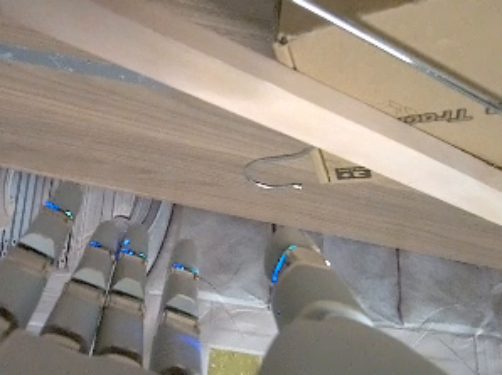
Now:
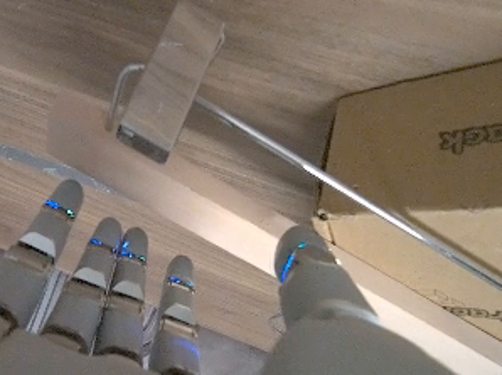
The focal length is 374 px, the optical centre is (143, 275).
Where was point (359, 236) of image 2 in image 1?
[318, 55]
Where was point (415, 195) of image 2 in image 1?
out of view
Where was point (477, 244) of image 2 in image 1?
[422, 40]
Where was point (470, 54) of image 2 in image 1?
out of view
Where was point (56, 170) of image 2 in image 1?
[12, 55]
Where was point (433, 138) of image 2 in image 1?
out of view
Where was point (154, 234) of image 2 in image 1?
[124, 112]
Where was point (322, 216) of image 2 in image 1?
[282, 40]
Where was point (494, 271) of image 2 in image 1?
[438, 67]
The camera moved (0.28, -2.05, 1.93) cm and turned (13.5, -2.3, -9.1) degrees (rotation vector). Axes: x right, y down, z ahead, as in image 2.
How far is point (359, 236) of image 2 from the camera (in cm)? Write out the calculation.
Match in image 1: (318, 55)
Lens distortion: small, but non-square pixels can throw off triangulation
Estimated depth ≈ 16.1 cm
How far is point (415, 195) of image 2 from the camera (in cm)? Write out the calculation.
Match in image 1: out of view, so can't triangulate
Estimated depth ≈ 14.1 cm
